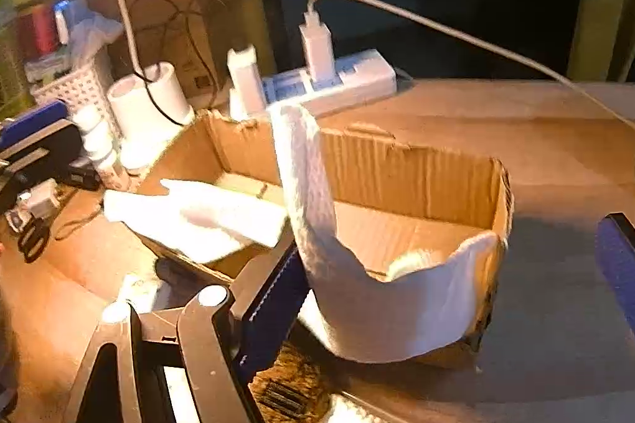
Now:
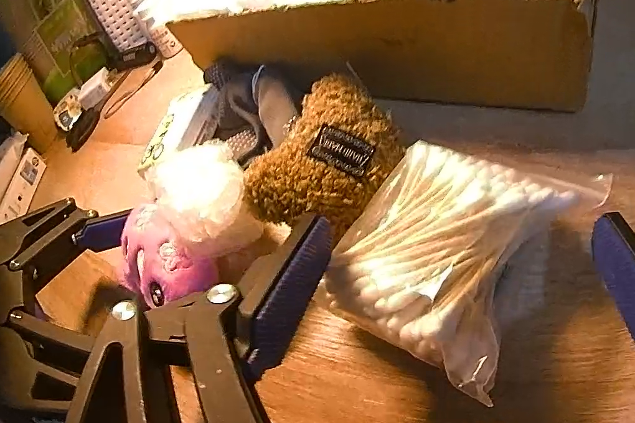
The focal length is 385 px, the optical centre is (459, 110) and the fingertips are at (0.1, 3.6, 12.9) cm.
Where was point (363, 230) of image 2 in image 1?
out of view
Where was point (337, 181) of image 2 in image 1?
[283, 422]
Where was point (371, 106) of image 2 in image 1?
[303, 364]
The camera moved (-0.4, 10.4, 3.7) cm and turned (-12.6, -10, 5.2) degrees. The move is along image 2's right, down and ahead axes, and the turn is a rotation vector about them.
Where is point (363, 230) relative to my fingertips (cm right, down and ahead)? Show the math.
In image 1: out of view, so can't triangulate
Depth by eye ~ 12.0 cm
Right of the camera ~ -3.2 cm
Down from the camera ~ 4.0 cm
Offset = (right, down, depth) - fingertips = (-3.2, 4.0, 12.0) - (0.1, 3.6, 12.9) = (-3.3, 0.4, -0.9) cm
Between the fingers? maybe
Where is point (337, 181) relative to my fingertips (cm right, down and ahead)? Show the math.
In image 1: (283, 422)
Lens distortion: too large to triangulate
Depth by eye ~ 13.6 cm
Right of the camera ~ -4.5 cm
Down from the camera ~ 2.6 cm
Offset = (right, down, depth) - fingertips = (-4.5, 2.6, 13.6) - (0.1, 3.6, 12.9) = (-4.6, -1.0, 0.7) cm
Between the fingers? maybe
